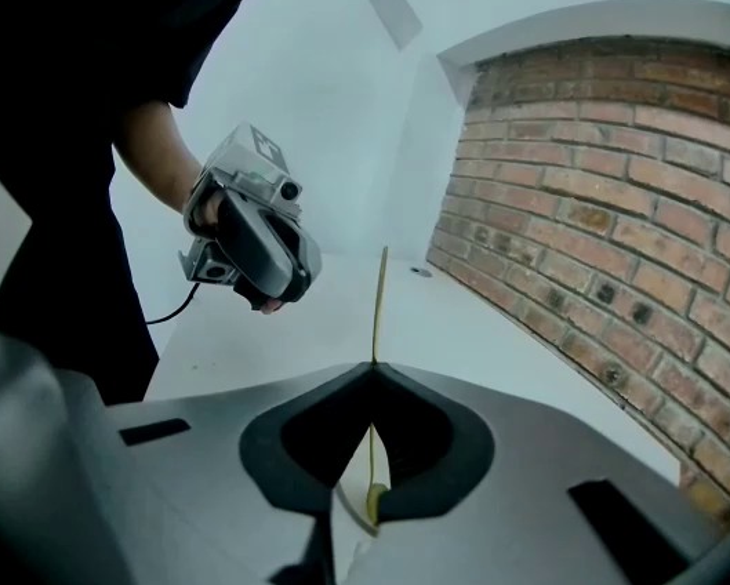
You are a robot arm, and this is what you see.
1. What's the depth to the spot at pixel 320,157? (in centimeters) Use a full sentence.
The depth of the spot at pixel 320,157 is 48.8 cm.
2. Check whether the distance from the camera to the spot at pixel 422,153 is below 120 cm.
yes
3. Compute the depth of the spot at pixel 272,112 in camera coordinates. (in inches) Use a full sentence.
Seen from the camera, the spot at pixel 272,112 lies at a depth of 16.8 in.
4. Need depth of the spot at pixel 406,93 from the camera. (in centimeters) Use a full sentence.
The distance between the lens and the spot at pixel 406,93 is 42.3 cm.
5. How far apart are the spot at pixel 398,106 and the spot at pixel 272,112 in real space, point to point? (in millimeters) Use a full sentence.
The 3D distance between the spot at pixel 398,106 and the spot at pixel 272,112 comes to 358 mm.
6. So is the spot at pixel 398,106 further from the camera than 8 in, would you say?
yes
